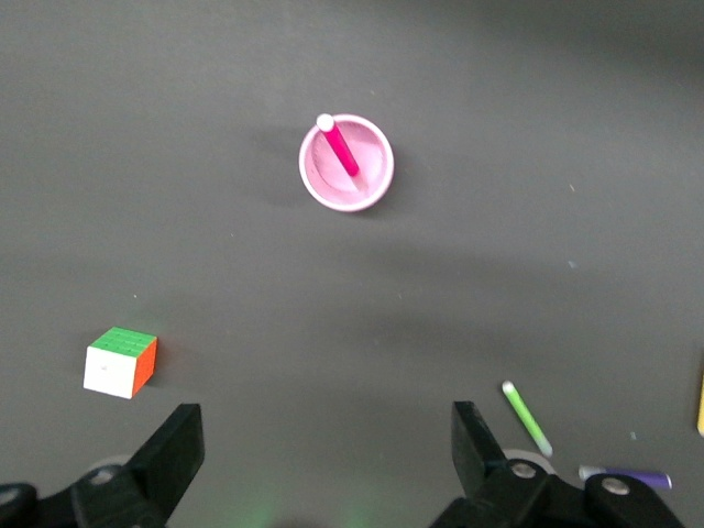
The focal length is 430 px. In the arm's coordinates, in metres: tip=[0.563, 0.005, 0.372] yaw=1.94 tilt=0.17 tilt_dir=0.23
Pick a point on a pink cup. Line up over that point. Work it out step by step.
Pink cup: pixel (372, 158)
Going straight down, the gripper lands at: (354, 240)
Gap right in the picture ~ 0.023 m
Gap up in the picture ~ 0.097 m
Picture right, in the arm's axes = (cos(yaw), sin(yaw)) = (cos(1.94), sin(1.94)) = (-0.361, 0.933)
Picture up, in the arm's axes = (-sin(yaw), cos(yaw)) = (-0.933, -0.361)
Move = gap right * picture right + gap up * picture up = 0.023 * (-0.361, 0.933) + 0.097 * (-0.933, -0.361) = (-0.099, -0.014) m
New position = tip + move = (0.563, 0.005) + (-0.099, -0.014) = (0.464, -0.009) m
Distance to move = sqrt((-0.099)**2 + (-0.014)**2) = 0.100 m
Lined up to begin with (within 0.02 m)? 0.100 >= 0.02, so no
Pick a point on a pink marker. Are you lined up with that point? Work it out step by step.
Pink marker: pixel (326, 123)
Going straight down, the gripper lands at: (354, 240)
Gap right in the picture ~ -0.019 m
Gap up in the picture ~ 0.130 m
Picture right, in the arm's axes = (cos(yaw), sin(yaw)) = (cos(1.94), sin(1.94)) = (-0.361, 0.933)
Picture up, in the arm's axes = (-sin(yaw), cos(yaw)) = (-0.933, -0.361)
Move = gap right * picture right + gap up * picture up = -0.019 * (-0.361, 0.933) + 0.130 * (-0.933, -0.361) = (-0.114, -0.065) m
New position = tip + move = (0.563, 0.005) + (-0.114, -0.065) = (0.449, -0.060) m
Distance to move = sqrt((-0.114)**2 + (-0.065)**2) = 0.131 m
Lined up (within 0.02 m)? 0.131 >= 0.02, so no
